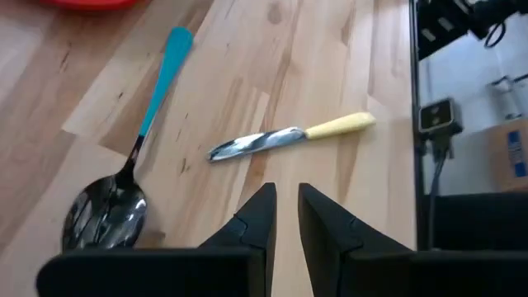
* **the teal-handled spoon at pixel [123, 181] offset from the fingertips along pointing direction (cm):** 5.5
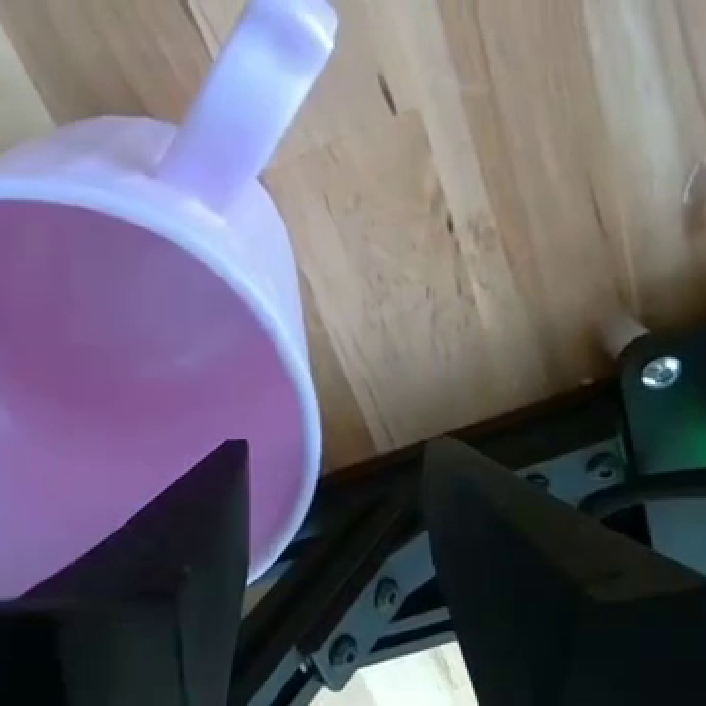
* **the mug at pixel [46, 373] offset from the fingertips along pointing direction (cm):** 6.3
